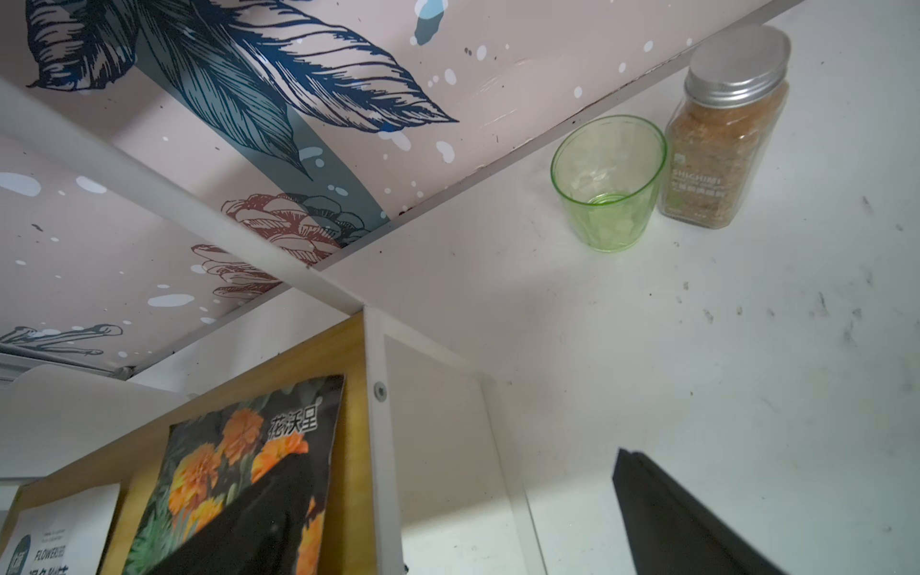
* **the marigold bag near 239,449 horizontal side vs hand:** Left.
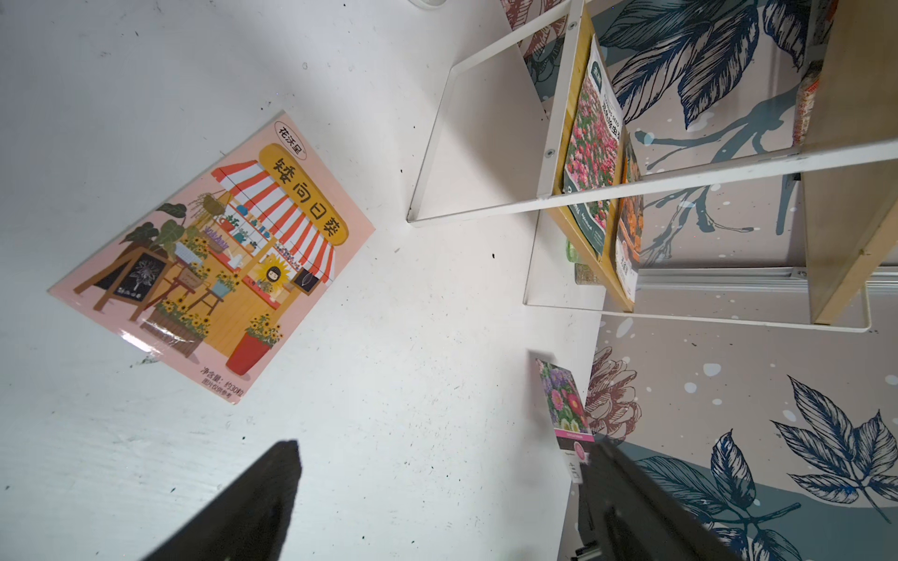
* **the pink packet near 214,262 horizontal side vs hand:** Left.
